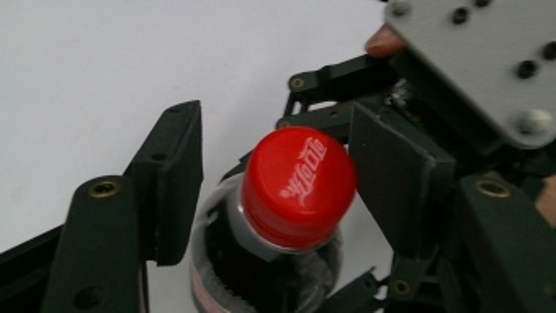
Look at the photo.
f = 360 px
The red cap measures 30 millimetres across.
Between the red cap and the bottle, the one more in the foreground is the red cap.
